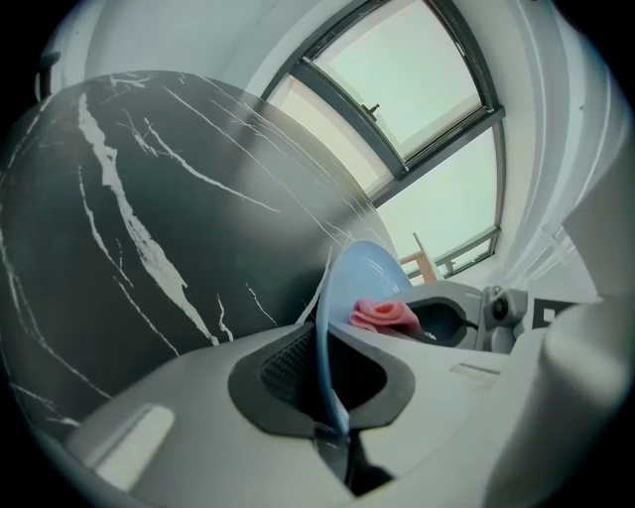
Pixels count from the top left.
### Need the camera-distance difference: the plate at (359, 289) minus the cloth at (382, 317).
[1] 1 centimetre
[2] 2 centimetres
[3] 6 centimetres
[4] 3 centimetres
[3]

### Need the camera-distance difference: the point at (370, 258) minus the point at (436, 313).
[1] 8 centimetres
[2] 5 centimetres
[1]

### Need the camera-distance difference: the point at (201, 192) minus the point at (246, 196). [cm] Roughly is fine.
-3 centimetres

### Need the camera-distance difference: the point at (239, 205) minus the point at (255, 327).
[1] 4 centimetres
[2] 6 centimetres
[1]

